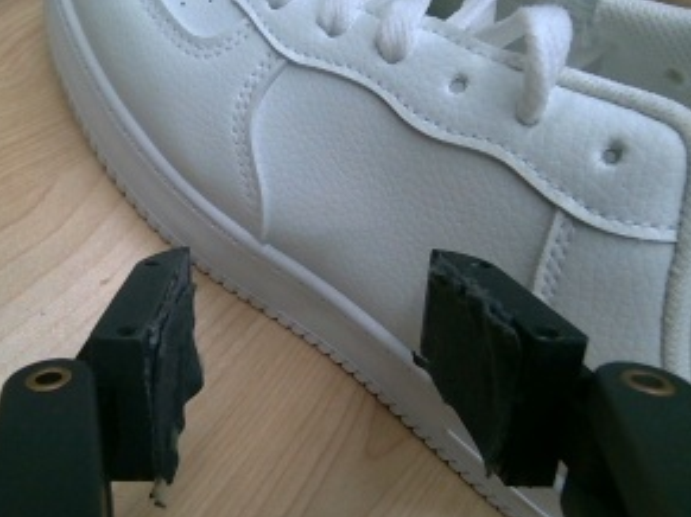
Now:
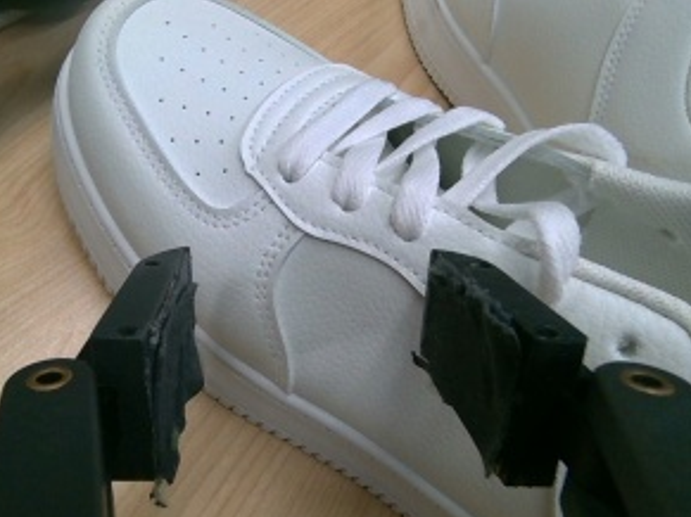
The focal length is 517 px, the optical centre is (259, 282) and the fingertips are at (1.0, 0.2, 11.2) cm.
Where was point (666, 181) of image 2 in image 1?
[678, 8]
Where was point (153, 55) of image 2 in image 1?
out of view
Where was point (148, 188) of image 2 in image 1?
[131, 17]
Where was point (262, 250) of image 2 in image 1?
[242, 80]
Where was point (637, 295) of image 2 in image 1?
[628, 99]
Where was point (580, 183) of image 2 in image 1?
[584, 18]
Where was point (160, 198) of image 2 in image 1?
[142, 27]
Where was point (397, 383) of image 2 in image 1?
[376, 224]
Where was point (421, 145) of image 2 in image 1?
out of view
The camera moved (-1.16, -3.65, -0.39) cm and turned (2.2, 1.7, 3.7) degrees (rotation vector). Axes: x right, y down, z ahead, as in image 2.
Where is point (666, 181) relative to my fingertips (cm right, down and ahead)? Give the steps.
Match in image 1: (678, 8)
Lens distortion: small
With the camera's turn undone = (678, 8) rotated by (-2.2, -1.7, -3.7) degrees = (628, 14)
Disparity in y = 14 − 181 = -167 px
Pixels from centre = 14 − 282 = -268 px
Depth = (focal length × move down − pixels from centre × move ahead) / disparity = (517 × (-3.65) − (-268) × (-0.39)) / (-167) = (-1887.05 − 104.52) / (-167) = -1991.57 / (-167) = 11.9 cm
Right of the camera ≈ 9.5 cm
Down from the camera ≈ -2.4 cm
From the fingertips = (right, down, depth) − fingertips = (9.5, -2.4, 11.9) − (1.0, 0.2, 11.2) = (8.5, -2.6, 0.7) cm
Is that point where the fingertips would close? no
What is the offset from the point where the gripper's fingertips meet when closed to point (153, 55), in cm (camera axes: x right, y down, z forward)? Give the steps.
Match in image 1: out of view, so can't triangulate
Depth ≈ 14.9 cm
Right of the camera = (x − centre x) × depth / focal length = (153 − 259) × 14.9 / 517 = -3.1 cm
Down from the camera = (y − centre y) × depth / focal length = (55 − 282) × 14.9 / 517 = -6.5 cm
From the fingertips = (right, down, depth) − fingertips = (-3.1, -6.5, 14.9) − (1.0, 0.2, 11.2) = (-4.1, -6.7, 3.7) cm
Is that point where the fingertips would close? no
